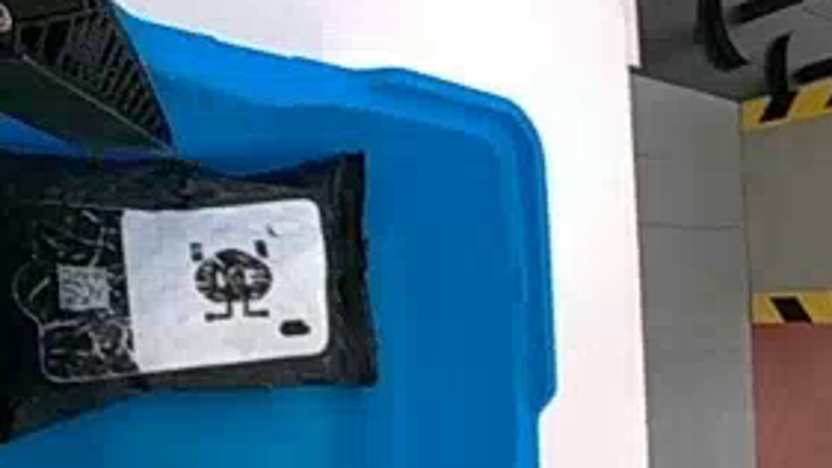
If this picture were projected onto a translucent screen, which side would the black packet at [140, 279] be on for someone watching from behind it: right or left?
[1] left
[2] right
2
Imagine wiping the image blank with a sideways stroke beginning at the left border. Does the black packet at [140, 279] vanish ahead of the centre point?
[1] yes
[2] no
1
